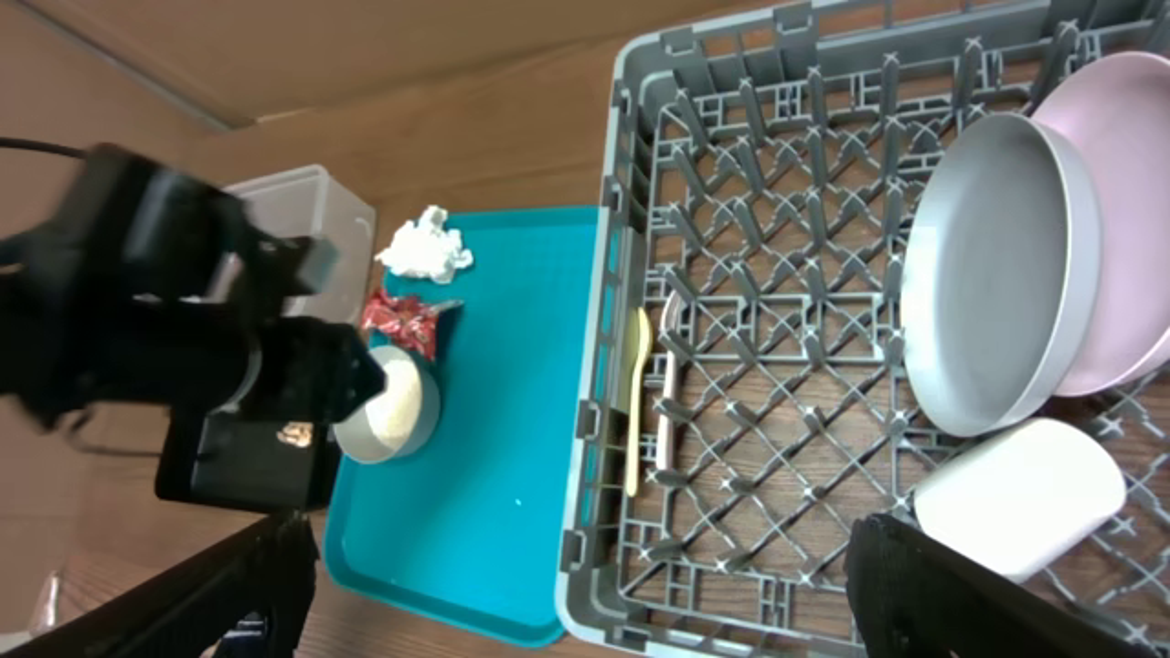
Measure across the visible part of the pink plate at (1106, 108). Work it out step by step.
Real size ≈ 17.7 cm
Edge pixels: (1101, 61), (1101, 388)
Apparent size = 388 − 61 = 327 px
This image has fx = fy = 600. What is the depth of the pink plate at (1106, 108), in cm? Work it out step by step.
Depth = focal length × real size / apparent size = 600 × 17.7 / 327 = 32.5 cm
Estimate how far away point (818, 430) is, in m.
0.458
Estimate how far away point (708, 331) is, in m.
0.510
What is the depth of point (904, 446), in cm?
42.8
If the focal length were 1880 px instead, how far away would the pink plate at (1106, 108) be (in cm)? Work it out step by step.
Depth = focal length × real size / apparent size = 1880 × 17.7 / 327 = 101.8 cm
